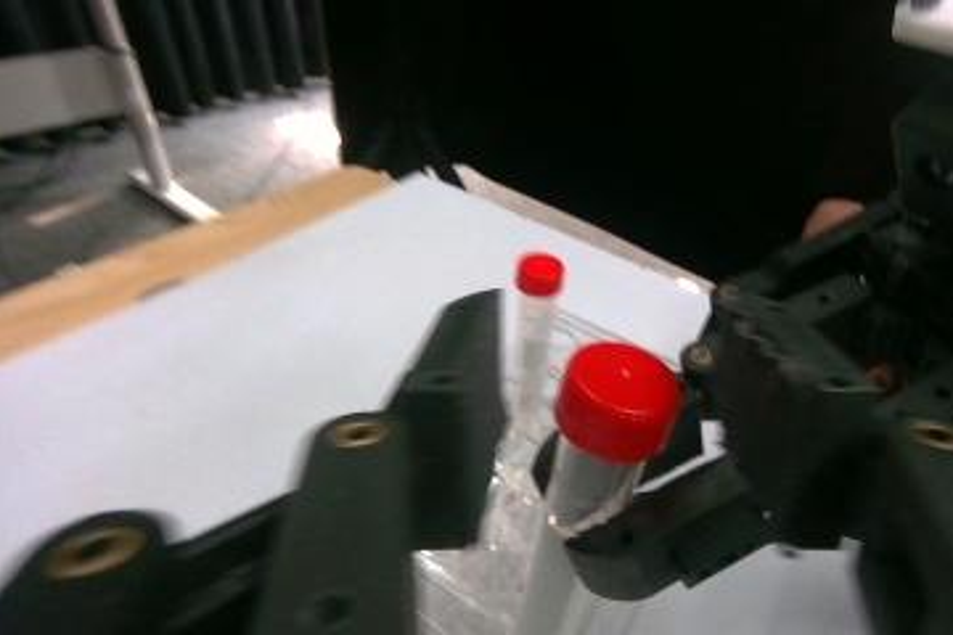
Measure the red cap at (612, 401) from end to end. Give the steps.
True span ≈ 1.9 cm
Endpoints: (564, 384), (672, 422)
Span in pixels = √((672 − 564)² + (422 − 384)²) = 114 px
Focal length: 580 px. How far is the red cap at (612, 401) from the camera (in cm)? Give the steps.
Distance = focal length × true span / span in pixels = 580 × 1.9 / 114 = 9.7 cm
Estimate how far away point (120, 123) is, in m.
1.847
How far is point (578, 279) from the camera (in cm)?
46.7
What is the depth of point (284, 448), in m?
0.311
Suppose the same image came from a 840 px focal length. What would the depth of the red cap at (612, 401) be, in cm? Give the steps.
Distance = focal length × true span / span in pixels = 840 × 1.9 / 114 = 14.0 cm
